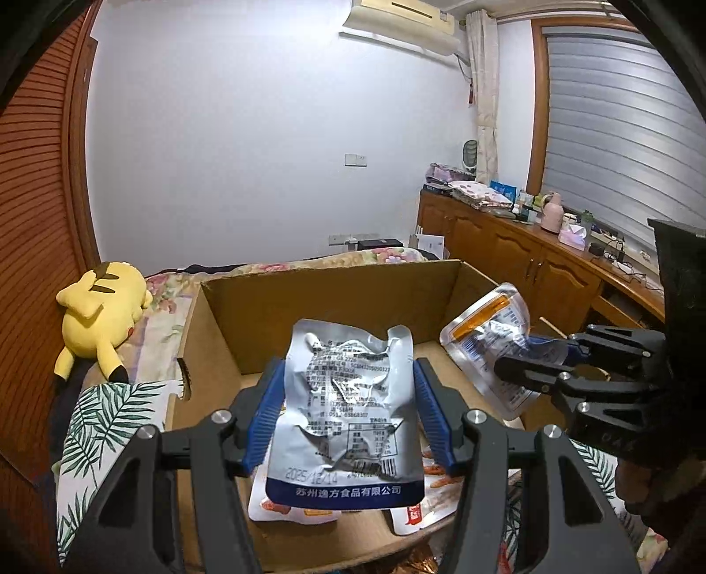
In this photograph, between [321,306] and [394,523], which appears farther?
[321,306]

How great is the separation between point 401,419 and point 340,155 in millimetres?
1922

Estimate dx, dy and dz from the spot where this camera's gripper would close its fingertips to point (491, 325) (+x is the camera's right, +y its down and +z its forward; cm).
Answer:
(9.5, -1.3, 3.6)

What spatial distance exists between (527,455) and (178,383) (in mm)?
335

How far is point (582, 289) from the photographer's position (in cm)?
94.5

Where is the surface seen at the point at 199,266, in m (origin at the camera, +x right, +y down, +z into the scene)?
(-0.683, -0.119, 1.081)

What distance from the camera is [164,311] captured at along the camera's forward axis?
77.8cm

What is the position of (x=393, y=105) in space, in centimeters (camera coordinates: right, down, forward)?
(31.2, -138.7, 164.4)

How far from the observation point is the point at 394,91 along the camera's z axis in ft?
5.197

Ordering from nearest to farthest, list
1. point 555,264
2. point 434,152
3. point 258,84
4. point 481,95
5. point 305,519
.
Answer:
point 305,519, point 555,264, point 258,84, point 481,95, point 434,152

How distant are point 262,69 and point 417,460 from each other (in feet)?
6.435

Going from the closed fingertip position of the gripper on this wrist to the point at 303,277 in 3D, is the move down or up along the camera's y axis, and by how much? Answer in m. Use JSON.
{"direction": "up", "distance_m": 0.050}

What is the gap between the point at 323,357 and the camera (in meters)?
0.115

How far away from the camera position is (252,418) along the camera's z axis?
7.6 centimetres

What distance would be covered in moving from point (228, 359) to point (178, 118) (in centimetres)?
176.6

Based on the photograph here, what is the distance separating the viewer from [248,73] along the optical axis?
47.25 inches

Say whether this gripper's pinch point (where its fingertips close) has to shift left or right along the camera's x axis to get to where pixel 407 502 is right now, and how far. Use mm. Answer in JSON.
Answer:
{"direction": "right", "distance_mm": 24}

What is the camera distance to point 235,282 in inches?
9.50

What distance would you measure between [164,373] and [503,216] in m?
1.810

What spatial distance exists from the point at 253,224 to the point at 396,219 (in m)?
1.122

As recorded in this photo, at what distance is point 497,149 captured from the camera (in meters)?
1.636

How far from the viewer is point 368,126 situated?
1679 millimetres

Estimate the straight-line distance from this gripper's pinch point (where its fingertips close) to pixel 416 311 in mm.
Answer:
220

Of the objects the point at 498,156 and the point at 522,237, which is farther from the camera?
the point at 498,156

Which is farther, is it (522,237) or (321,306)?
(522,237)

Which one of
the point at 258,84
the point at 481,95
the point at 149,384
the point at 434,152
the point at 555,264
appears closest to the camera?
the point at 149,384

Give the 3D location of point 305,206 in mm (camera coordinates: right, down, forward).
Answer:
(-328, -611, 1833)
